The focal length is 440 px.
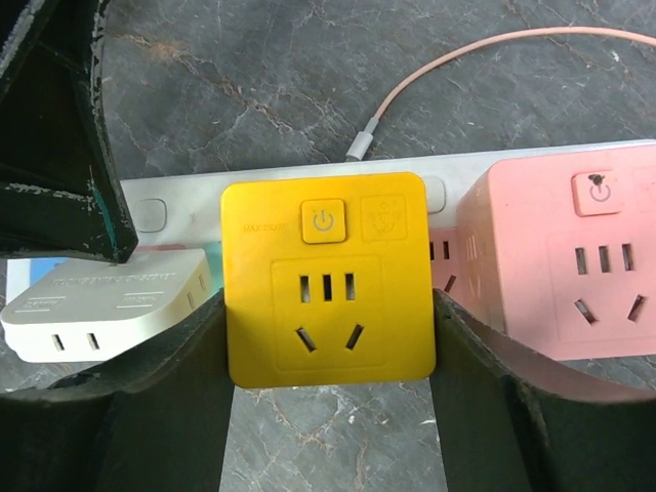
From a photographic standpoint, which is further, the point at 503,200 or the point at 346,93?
the point at 346,93

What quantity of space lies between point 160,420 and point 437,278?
13.0cm

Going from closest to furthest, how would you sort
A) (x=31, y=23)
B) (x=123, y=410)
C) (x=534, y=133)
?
(x=123, y=410)
(x=31, y=23)
(x=534, y=133)

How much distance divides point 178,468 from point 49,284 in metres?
0.118

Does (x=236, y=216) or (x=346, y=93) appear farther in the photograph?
(x=346, y=93)

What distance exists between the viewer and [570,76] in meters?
0.218

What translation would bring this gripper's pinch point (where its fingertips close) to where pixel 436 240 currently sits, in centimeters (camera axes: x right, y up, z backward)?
(4.4, 2.0, -3.6)

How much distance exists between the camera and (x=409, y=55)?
0.752 ft

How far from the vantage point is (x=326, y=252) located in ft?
0.408

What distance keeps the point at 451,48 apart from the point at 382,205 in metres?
0.145

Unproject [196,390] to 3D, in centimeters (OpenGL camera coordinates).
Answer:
(-2.9, -3.2, -9.9)

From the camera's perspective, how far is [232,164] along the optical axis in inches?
9.21

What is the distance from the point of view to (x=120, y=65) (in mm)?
249

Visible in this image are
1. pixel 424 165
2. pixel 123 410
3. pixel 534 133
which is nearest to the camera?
pixel 123 410

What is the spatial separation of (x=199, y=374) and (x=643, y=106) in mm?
236

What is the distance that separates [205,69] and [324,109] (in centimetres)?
7.0

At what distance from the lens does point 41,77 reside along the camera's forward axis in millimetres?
121

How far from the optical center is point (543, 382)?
0.236ft

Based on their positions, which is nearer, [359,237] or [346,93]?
[359,237]

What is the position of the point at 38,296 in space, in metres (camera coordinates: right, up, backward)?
(-0.106, -0.019, -0.164)

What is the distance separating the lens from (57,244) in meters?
0.153

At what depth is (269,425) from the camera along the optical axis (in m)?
0.216

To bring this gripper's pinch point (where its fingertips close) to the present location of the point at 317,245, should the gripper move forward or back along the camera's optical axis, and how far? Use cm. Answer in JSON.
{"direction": "back", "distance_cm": 2.5}

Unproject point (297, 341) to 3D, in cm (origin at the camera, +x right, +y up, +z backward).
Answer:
(-0.8, -2.7, -12.4)

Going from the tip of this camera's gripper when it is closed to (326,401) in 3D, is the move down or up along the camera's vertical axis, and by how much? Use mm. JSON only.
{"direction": "down", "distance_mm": 58}

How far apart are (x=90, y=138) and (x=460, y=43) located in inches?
7.15

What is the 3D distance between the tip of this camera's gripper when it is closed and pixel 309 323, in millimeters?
27
